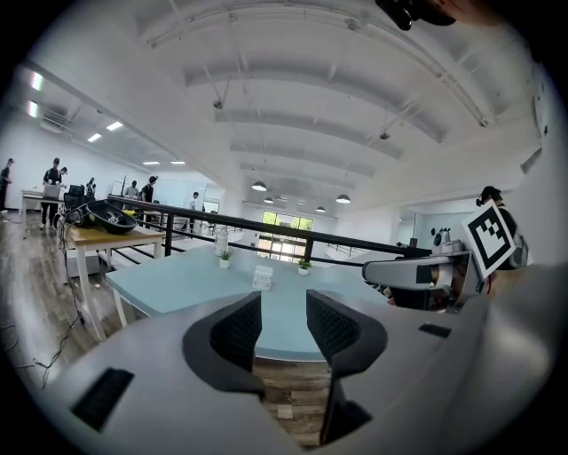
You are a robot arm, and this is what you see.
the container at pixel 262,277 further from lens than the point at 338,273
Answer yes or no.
no
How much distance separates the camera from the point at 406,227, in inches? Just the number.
175.7
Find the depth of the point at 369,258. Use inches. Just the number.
102.5
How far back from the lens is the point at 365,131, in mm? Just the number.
2883
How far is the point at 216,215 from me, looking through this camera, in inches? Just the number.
44.8
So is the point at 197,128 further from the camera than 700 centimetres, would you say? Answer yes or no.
no
